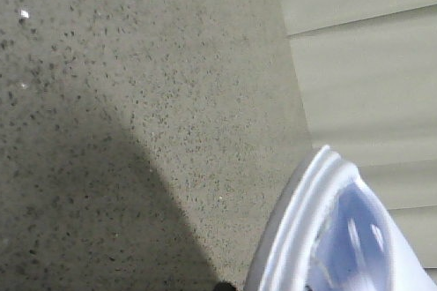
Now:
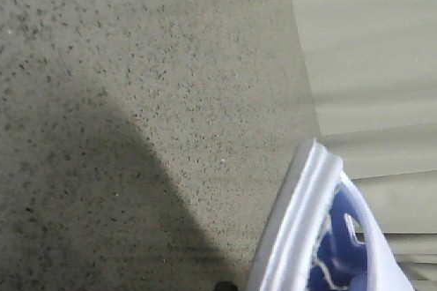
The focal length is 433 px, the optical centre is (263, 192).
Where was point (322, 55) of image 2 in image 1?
[319, 94]
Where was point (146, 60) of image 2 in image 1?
[150, 106]
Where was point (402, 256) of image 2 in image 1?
hidden
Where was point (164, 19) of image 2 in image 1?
[167, 68]
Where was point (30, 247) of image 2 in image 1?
[33, 287]
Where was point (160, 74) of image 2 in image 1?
[163, 118]
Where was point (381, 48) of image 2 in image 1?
[375, 88]
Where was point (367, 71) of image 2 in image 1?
[362, 110]
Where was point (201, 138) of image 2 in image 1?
[200, 177]
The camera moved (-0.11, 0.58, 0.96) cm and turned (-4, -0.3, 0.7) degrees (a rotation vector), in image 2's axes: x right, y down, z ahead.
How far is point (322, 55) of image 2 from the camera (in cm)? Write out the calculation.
Match in image 1: (319, 94)
Lens distortion: small
Corrected for the turn = (319, 94) rotated by (4, 0.3, -0.7) degrees = (321, 61)
Parallax in y = 61 − 55 = 6 px, too small to triangulate
Depth ≈ 63.3 cm
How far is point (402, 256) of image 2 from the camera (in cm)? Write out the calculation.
Match in image 1: hidden, so can't triangulate
Depth ≈ 106.6 cm
